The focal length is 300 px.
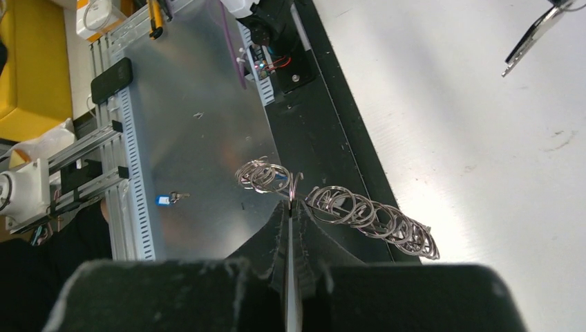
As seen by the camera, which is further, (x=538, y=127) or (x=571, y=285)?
(x=538, y=127)

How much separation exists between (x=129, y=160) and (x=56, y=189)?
0.866 ft

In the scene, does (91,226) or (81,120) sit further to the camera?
(81,120)

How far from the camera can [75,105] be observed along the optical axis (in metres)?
2.15

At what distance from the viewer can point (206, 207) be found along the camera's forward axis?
0.60 meters

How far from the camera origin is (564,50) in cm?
41.9

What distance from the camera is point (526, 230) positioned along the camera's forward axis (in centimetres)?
39.9

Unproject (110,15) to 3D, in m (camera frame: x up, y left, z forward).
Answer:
(0.554, 0.662, 1.069)

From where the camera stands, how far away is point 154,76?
2.399 feet

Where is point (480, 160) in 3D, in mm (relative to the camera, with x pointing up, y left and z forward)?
(11, -274, 434)

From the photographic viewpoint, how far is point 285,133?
22.11 inches

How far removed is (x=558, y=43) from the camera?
42.4 cm

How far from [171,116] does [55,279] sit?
0.58 meters

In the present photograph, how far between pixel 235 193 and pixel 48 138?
7.585 ft

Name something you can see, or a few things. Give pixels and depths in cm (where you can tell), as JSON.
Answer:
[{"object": "aluminium plate", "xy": [186, 104], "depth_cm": 67.4}, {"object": "key", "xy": [531, 41]}]

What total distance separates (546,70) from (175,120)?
684 millimetres

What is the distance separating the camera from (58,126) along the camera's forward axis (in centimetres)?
210.2
